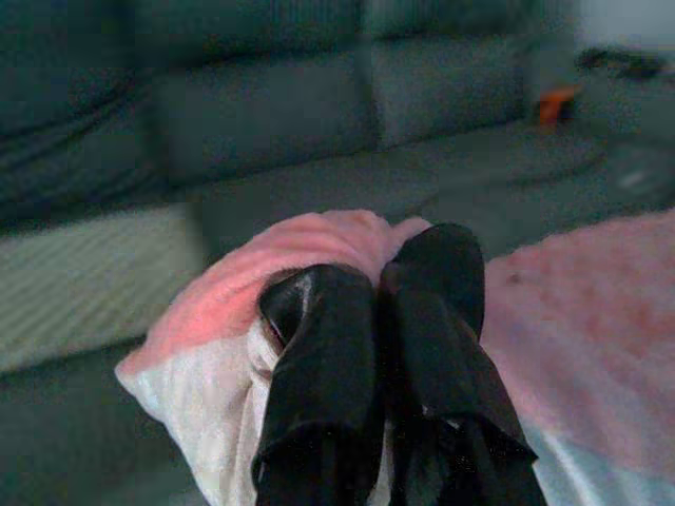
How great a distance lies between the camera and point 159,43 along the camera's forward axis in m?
0.850

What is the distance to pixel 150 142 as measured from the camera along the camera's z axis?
87.9 centimetres

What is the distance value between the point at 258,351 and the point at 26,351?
46.0cm

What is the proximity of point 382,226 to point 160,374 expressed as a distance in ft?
0.272

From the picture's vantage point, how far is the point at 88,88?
816 millimetres

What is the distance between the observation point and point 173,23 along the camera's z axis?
32.96 inches

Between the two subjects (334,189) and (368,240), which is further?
(334,189)

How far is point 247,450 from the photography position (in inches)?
4.44

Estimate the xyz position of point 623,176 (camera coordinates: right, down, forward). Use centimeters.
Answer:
(61.4, -16.4, 92.3)

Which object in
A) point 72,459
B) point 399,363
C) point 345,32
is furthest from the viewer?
point 345,32

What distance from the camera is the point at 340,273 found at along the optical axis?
0.289 feet

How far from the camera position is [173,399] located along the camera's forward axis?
12.9cm

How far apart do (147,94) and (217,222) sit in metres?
0.331

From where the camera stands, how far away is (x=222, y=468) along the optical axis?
115 mm

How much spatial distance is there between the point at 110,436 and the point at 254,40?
78.1 centimetres

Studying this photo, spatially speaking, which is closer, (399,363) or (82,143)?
(399,363)

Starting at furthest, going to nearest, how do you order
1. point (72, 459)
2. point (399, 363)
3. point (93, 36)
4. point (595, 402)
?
point (93, 36) > point (72, 459) > point (595, 402) > point (399, 363)

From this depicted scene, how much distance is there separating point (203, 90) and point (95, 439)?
0.689 meters

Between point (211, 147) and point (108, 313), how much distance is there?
0.513 meters

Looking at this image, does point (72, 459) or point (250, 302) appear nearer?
point (250, 302)

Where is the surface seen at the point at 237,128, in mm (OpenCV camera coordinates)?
(-218, -264, 913)

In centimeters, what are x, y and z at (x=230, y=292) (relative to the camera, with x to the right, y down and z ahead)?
(-3.0, 1.1, 11.7)

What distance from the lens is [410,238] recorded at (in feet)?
0.386
